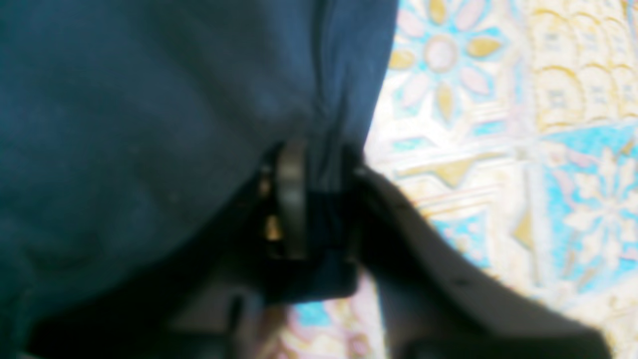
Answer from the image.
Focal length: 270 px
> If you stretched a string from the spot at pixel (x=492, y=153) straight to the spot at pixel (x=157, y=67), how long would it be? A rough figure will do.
about 0.15m
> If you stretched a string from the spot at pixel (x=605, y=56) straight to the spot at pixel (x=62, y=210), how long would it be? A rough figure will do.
about 0.25m
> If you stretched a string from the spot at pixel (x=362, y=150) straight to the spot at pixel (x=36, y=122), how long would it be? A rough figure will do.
about 0.12m
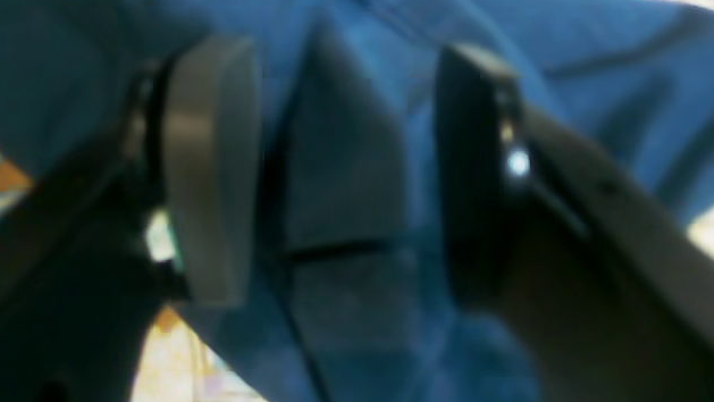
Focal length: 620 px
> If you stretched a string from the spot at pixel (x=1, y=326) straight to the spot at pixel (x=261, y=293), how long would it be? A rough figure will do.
about 0.13m
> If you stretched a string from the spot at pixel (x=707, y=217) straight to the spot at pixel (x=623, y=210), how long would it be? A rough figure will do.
about 0.16m
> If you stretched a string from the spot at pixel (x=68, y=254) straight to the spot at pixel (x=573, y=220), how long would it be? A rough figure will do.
about 0.06m
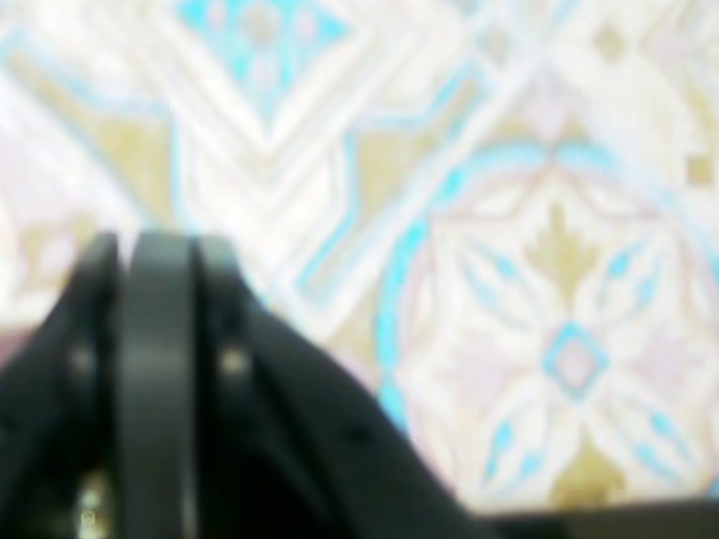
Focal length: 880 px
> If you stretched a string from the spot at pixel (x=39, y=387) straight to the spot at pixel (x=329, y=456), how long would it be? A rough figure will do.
about 0.03m
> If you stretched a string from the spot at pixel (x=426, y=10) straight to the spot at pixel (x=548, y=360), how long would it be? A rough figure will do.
about 0.07m
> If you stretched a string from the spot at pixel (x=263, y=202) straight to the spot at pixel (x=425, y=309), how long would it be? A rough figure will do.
about 0.04m
